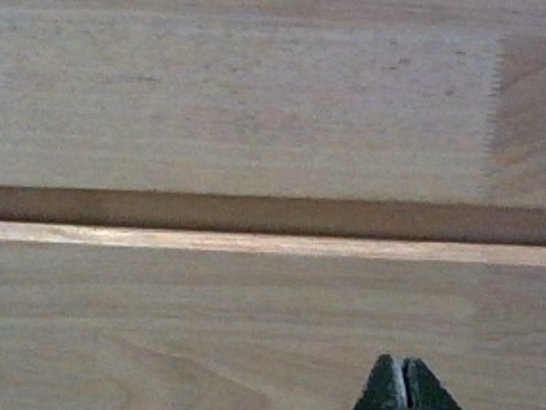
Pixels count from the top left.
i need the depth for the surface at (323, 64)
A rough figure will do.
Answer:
Approx. 32 cm.
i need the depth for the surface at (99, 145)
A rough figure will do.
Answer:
Approx. 36 cm.
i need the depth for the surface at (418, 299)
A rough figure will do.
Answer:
Approx. 38 cm.
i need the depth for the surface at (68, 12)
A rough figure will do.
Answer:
Approx. 33 cm.
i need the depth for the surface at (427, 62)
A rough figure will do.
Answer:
Approx. 32 cm.
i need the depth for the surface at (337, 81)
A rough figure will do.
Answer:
Approx. 33 cm.
